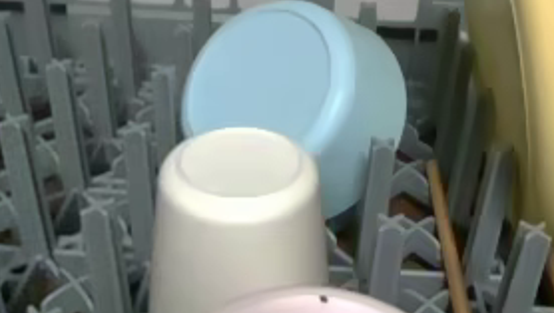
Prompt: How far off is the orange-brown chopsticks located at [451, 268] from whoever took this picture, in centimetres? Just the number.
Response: 32.8

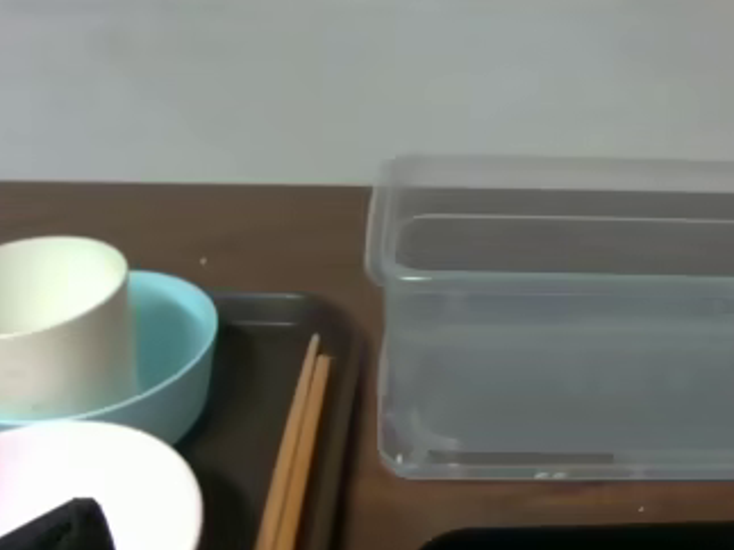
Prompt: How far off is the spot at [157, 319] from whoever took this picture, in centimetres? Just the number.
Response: 39.8

